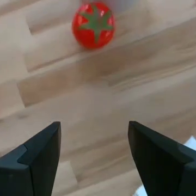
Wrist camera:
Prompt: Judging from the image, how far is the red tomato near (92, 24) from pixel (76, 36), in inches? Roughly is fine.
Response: 1

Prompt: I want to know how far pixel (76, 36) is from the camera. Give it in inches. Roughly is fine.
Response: 8

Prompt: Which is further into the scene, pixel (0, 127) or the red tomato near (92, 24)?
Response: pixel (0, 127)

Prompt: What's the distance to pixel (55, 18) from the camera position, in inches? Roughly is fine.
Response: 10

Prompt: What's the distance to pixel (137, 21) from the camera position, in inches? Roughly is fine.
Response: 10

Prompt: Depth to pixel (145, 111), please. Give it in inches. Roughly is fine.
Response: 10

